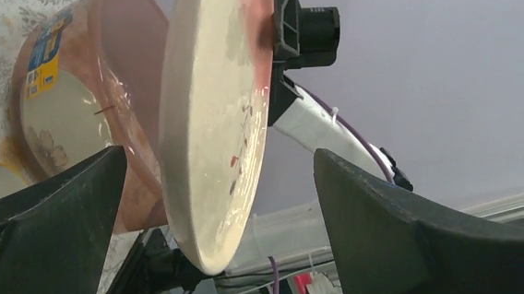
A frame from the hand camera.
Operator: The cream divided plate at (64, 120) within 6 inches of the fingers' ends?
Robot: no
